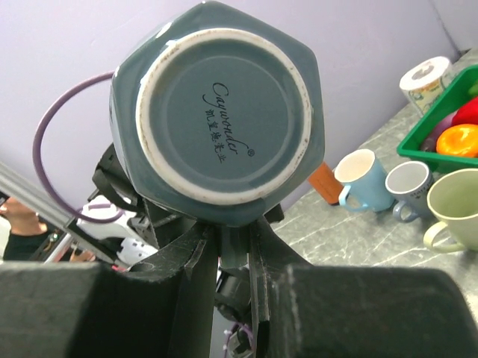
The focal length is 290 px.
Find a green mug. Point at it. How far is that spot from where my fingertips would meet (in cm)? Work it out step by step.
Where the fingertips would meet: pixel (233, 213), depth ≈ 14.9 cm
Green mug: pixel (452, 199), depth ≈ 44.2 cm
Forward = object depth - fingertip depth = 44.2 - 14.9 = 29.3 cm
Right of the fingertips ≈ 32.1 cm
Down from the fingertips ≈ 1.5 cm
Distance = √(forward² + right² + down²) = √(29.3² + 32.1² + 1.5²) = 43.5 cm
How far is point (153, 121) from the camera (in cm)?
7.5
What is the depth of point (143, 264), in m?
0.08
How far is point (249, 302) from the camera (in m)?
0.52
